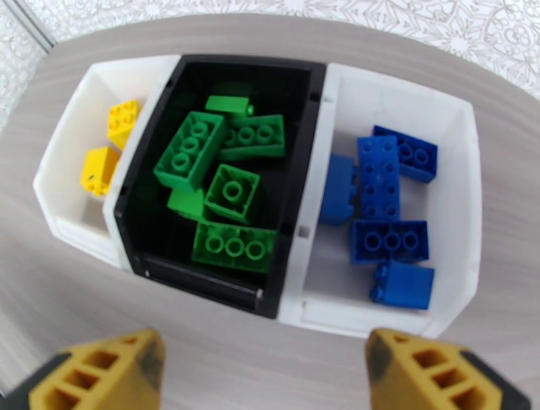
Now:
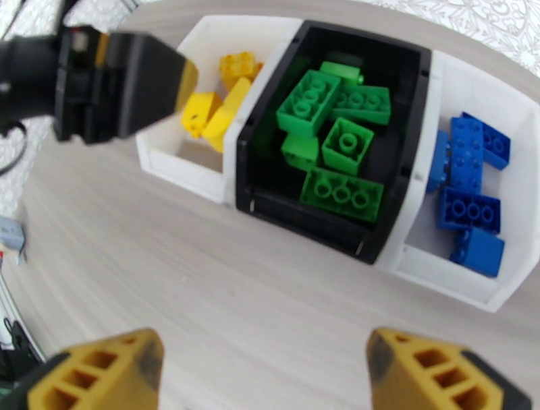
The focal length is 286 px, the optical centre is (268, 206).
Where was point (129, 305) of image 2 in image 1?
hidden
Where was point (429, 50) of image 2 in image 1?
[324, 65]
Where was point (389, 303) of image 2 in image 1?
[307, 348]
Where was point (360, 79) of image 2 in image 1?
[250, 110]
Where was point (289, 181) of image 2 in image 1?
[185, 235]
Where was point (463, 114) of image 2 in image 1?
[375, 128]
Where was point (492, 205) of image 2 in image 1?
[416, 228]
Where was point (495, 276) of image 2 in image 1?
[425, 309]
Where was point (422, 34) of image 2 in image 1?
[330, 40]
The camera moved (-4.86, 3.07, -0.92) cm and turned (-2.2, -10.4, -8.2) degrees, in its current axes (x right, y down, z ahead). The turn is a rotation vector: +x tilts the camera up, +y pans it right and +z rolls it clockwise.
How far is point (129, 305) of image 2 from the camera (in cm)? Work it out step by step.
In image 1: hidden, so can't triangulate
Depth: about 27.1 cm
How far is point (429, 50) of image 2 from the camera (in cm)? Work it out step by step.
In image 1: (324, 65)
Lens distortion: too large to triangulate
Depth: about 17.7 cm
